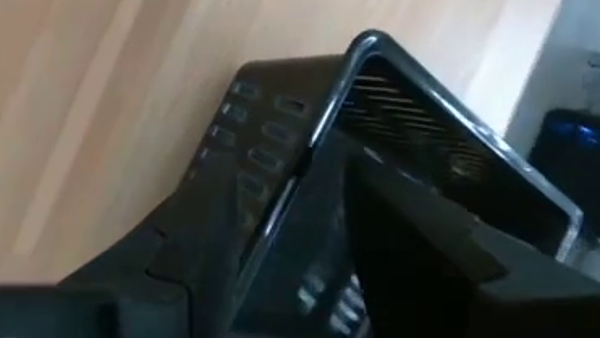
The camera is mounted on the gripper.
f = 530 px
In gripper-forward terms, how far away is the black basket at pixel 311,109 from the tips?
1.8 cm.
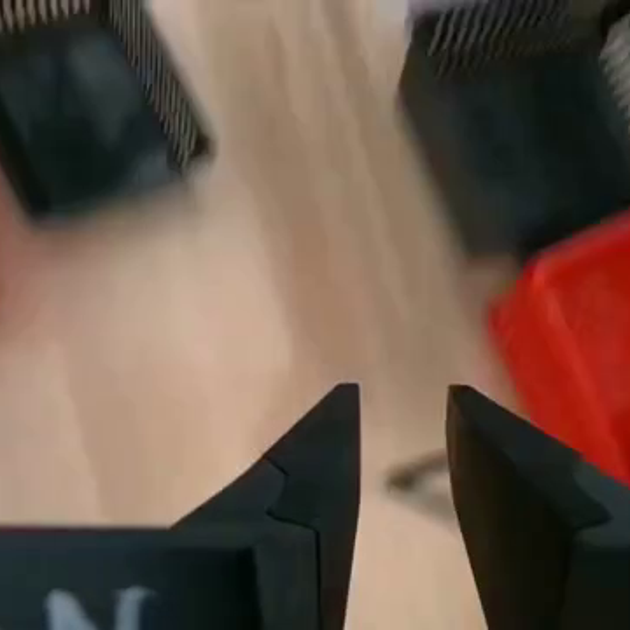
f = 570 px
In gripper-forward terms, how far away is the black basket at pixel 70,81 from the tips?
30.8 cm.
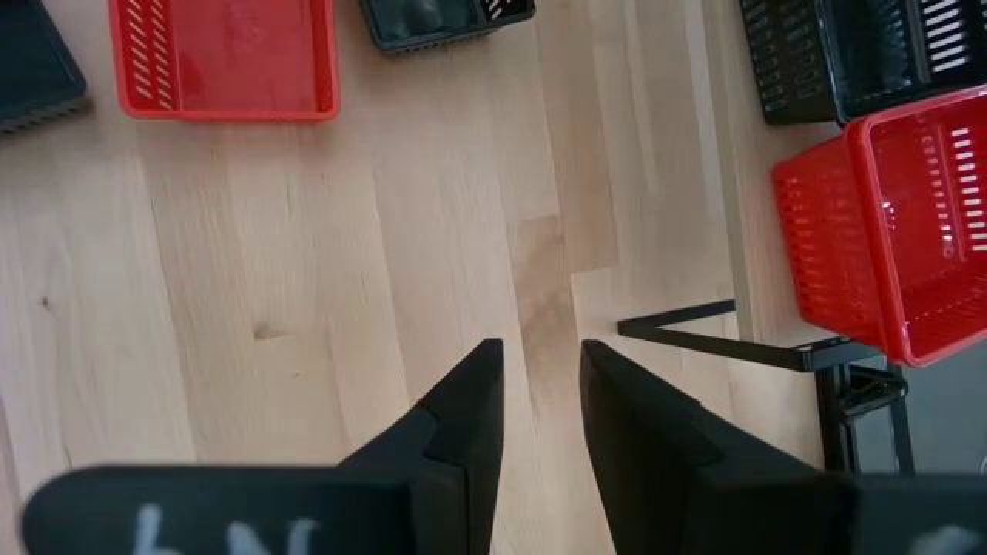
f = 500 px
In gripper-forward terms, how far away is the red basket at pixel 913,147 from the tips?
21.7 cm.
